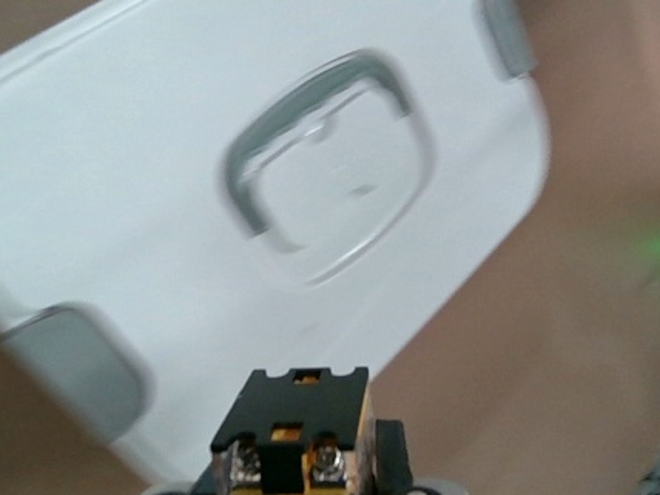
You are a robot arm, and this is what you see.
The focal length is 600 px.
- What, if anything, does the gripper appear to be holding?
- A black block with metal screws
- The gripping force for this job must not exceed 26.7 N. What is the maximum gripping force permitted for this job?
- The maximum permitted gripping force is 26.7 N.
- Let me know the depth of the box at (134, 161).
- 26.4 centimetres.
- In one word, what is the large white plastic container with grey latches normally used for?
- Storage
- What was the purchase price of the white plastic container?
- Cannot tell from the photo
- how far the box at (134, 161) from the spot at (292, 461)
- 18.9 centimetres.
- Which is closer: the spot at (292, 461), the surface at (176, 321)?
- The spot at (292, 461).
